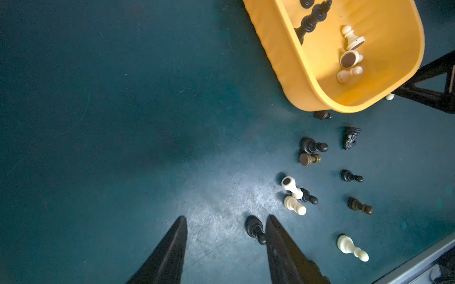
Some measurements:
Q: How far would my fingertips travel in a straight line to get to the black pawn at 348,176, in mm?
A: 214 mm
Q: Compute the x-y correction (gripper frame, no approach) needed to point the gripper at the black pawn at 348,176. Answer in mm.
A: 172 mm to the right, then 58 mm down
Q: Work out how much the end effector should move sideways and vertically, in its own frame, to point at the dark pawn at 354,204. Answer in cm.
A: 18.0 cm to the right, then 9.0 cm down
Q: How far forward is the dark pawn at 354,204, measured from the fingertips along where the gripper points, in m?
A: 0.097 m
